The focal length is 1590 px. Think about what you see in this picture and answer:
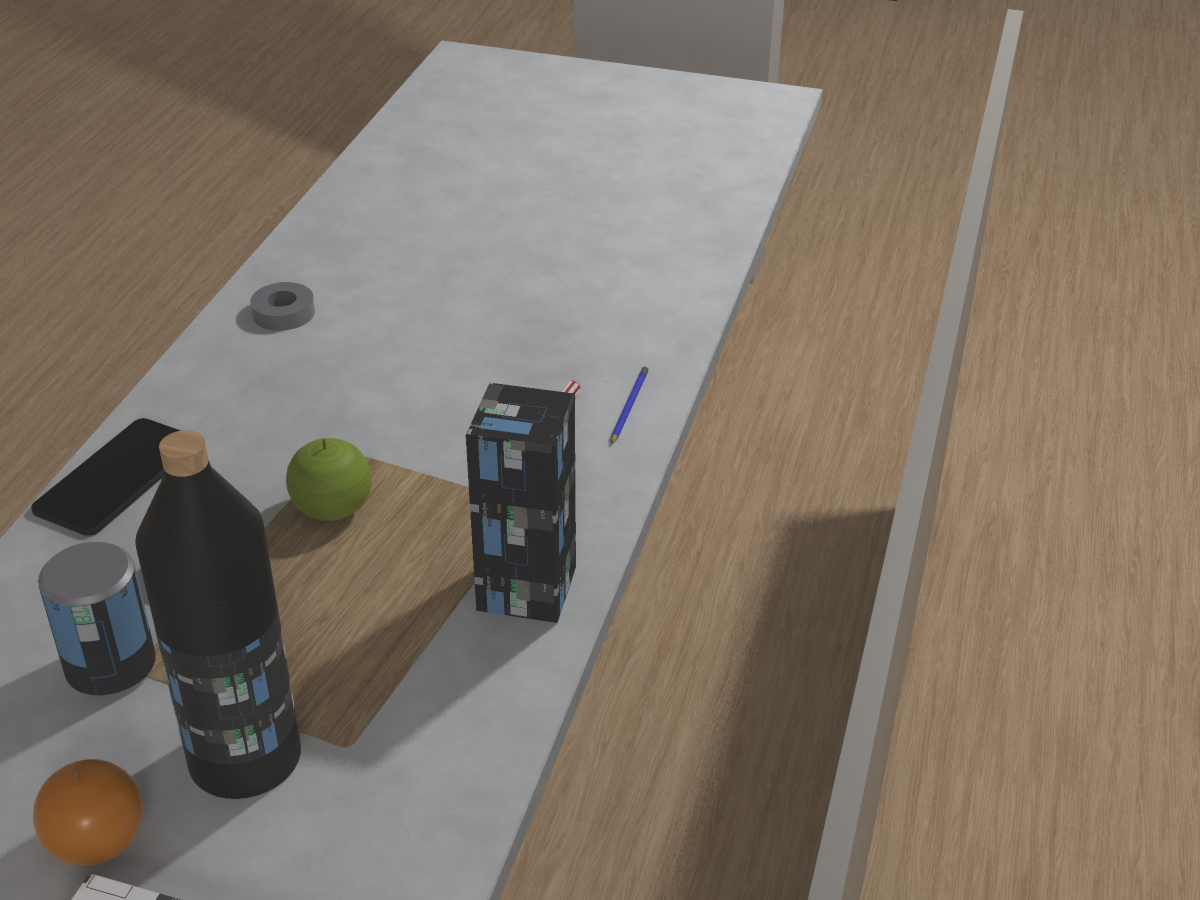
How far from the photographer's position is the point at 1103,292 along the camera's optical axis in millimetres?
3100

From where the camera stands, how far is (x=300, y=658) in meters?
1.339

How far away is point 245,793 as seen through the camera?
121.9 cm

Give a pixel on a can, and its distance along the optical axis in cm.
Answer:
(97, 618), 124.9 cm

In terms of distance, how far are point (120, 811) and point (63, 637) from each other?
18.1 centimetres

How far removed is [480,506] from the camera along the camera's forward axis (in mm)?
1310

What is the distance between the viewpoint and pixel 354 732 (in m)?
1.275

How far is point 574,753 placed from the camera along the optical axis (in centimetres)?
217.9

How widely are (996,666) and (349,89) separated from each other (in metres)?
2.218

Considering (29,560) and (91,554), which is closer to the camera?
(91,554)

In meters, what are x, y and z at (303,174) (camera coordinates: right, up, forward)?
(-0.643, 0.598, 3.459)

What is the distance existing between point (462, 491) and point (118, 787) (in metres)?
0.467

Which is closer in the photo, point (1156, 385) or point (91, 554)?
point (91, 554)

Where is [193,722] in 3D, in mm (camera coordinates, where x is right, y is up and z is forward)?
(-300, -201, 1175)

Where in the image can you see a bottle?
(217, 625)

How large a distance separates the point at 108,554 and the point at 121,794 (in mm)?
213

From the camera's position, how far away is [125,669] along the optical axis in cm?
129.2

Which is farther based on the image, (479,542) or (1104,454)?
(1104,454)

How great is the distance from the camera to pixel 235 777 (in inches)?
47.52
